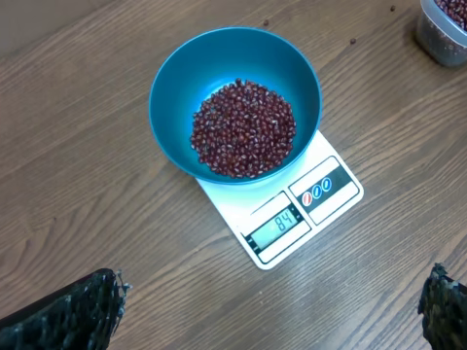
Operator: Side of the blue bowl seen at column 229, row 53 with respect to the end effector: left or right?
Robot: left
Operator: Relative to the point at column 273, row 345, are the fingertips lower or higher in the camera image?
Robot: higher
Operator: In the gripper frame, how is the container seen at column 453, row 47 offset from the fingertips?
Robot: right 21.9 cm, up 4.5 cm and forward 34.4 cm
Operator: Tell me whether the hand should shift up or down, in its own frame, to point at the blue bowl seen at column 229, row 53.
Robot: up
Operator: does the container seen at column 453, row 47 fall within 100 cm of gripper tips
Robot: yes
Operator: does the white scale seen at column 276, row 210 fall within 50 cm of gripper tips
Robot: yes
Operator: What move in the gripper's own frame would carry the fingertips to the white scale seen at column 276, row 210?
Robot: right 0.3 cm, down 12.1 cm and forward 23.5 cm
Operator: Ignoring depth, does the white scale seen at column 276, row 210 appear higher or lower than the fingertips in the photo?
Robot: higher
